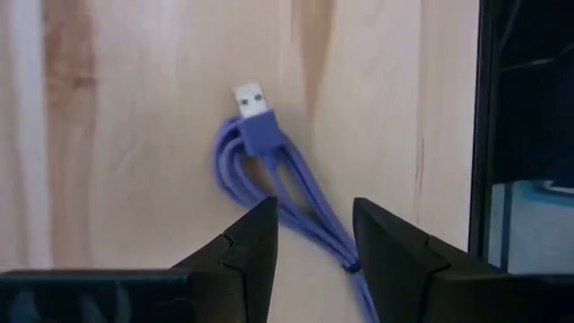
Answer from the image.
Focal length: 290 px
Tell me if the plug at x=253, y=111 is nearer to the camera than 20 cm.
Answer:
Yes.
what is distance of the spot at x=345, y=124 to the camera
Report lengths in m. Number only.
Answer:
0.151
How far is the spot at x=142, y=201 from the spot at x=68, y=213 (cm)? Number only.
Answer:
2.5
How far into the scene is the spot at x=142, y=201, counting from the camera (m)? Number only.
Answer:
0.116
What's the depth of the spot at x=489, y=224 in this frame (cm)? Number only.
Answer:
19.8
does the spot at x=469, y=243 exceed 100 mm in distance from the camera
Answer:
Yes.
